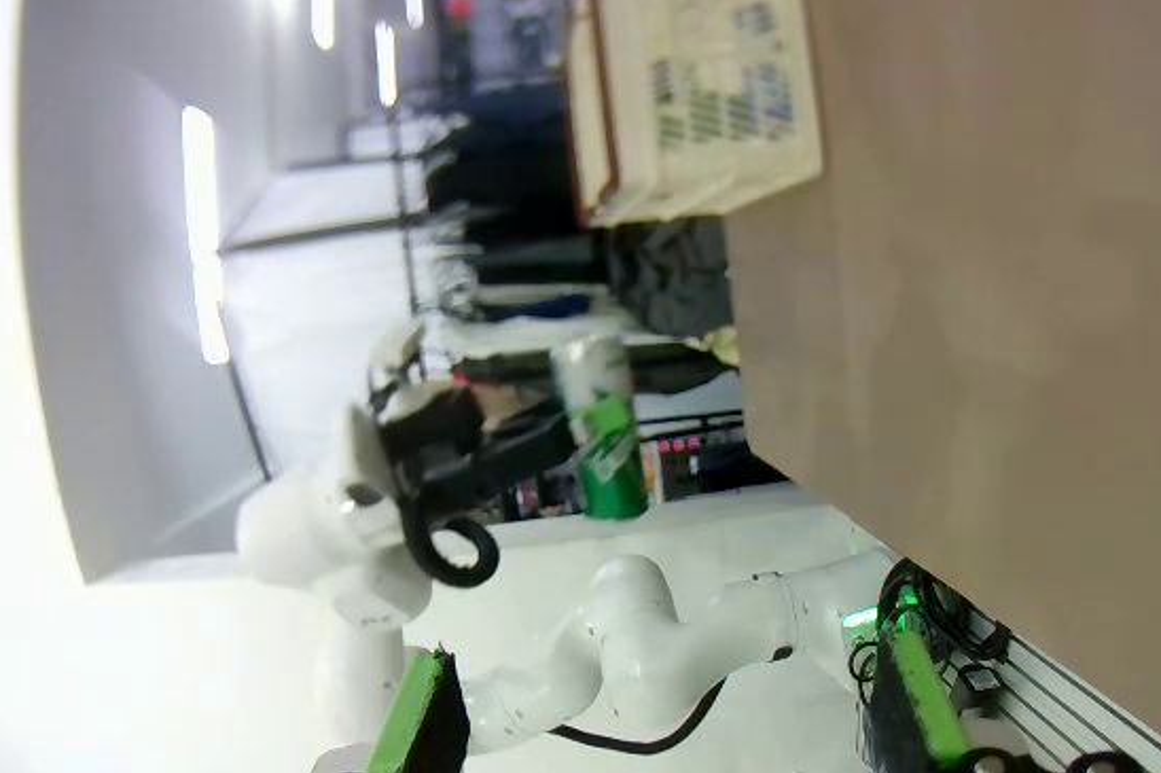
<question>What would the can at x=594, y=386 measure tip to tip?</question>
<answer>I'd put the can at x=594, y=386 at 5 in.</answer>
